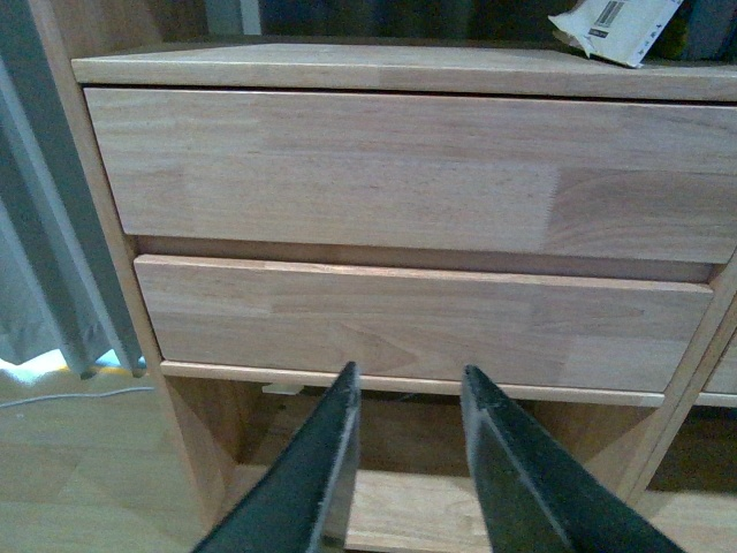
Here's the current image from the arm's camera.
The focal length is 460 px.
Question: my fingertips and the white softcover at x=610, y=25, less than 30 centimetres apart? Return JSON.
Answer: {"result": false}

